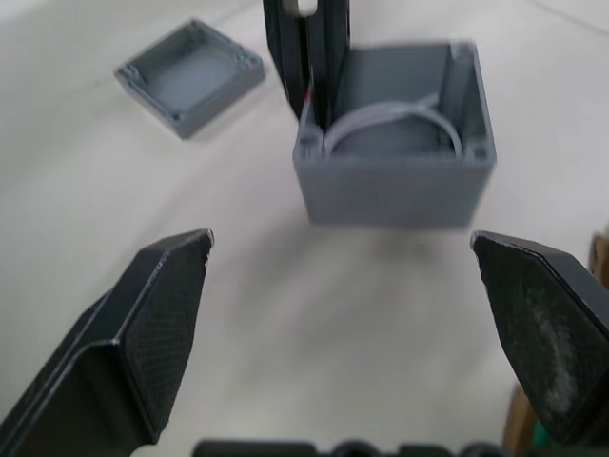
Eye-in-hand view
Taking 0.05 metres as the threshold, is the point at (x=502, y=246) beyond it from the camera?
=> yes
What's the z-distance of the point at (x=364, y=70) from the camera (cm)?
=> 16.1 centimetres.
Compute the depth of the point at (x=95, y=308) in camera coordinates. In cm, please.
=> Close to 6.3 centimetres.
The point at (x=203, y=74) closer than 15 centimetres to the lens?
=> no
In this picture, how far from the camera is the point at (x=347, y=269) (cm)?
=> About 16.8 centimetres.
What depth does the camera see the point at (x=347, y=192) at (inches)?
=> The point at (x=347, y=192) sits about 5.4 inches away.
